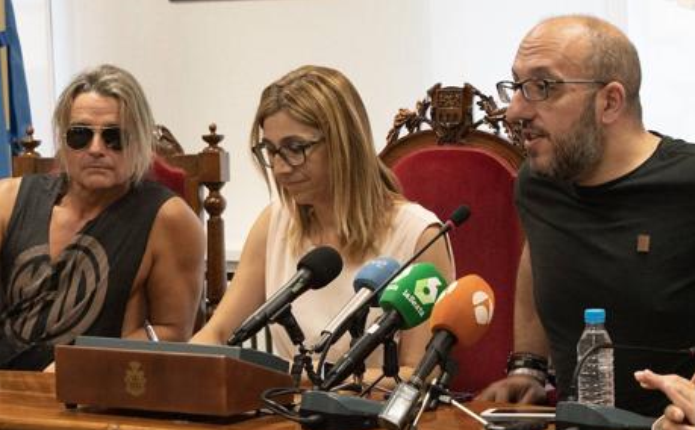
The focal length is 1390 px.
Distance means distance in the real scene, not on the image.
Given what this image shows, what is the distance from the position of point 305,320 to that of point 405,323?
853 mm

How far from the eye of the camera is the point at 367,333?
7.20 ft

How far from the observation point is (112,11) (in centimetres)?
524

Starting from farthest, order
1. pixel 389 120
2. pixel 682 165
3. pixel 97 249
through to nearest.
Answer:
pixel 389 120, pixel 97 249, pixel 682 165

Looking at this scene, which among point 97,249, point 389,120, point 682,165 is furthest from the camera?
point 389,120

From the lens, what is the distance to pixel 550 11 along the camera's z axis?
460 cm

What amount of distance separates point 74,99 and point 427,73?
5.42ft

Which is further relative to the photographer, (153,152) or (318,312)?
(153,152)

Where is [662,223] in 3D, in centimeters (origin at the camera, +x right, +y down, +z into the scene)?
(63, 2, 278)

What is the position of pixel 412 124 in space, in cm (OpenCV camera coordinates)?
(17, -23, 356)

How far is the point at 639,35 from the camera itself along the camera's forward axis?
447cm

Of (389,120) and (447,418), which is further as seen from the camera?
(389,120)

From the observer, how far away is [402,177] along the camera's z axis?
349 cm

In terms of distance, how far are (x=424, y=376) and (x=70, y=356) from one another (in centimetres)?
67

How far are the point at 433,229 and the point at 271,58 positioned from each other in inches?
86.4

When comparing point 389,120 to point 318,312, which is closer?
point 318,312

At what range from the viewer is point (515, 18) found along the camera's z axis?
464cm

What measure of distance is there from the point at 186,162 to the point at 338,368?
1717 millimetres

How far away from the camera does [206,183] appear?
381cm

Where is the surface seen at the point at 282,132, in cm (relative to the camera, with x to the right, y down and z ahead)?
(-14, -18, 295)

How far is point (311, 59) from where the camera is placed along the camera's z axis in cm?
495

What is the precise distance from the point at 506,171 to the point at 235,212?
187cm

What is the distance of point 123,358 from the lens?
2.37 m
